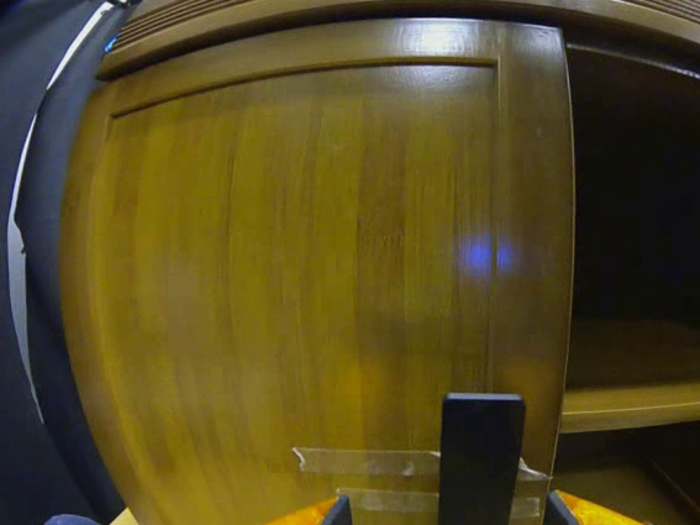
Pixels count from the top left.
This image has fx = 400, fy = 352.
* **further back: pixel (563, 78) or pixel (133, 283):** pixel (133, 283)
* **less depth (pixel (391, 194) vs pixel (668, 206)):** pixel (391, 194)
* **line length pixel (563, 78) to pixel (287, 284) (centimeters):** 15
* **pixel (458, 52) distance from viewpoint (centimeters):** 15
